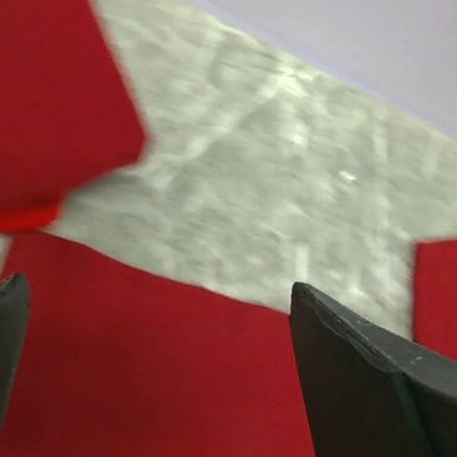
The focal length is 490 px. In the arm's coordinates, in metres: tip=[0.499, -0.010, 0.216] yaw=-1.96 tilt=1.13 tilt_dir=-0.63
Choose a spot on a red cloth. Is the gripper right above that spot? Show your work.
Red cloth: pixel (156, 417)
Where the gripper would land: (37, 308)
Offset right in the picture ≈ 0.084 m
Offset up in the picture ≈ -0.070 m
Picture right, in the arm's axes = (cos(yaw), sin(yaw)) = (cos(-1.96), sin(-1.96)) = (-0.379, -0.925)
Picture up, in the arm's axes = (-sin(yaw), cos(yaw)) = (0.925, -0.379)
Move = offset right * picture right + offset up * picture up = 0.084 * (-0.379, -0.925) + (-0.070) * (0.925, -0.379) = (-0.097, -0.051) m
Goal = tip + move = (0.499, -0.010) + (-0.097, -0.051) = (0.402, -0.061) m
Distance to move = sqrt((-0.097)^2 + (-0.051)^2) = 0.110 m
Lined up (within 0.02 m)? 0.110 >= 0.02, so no
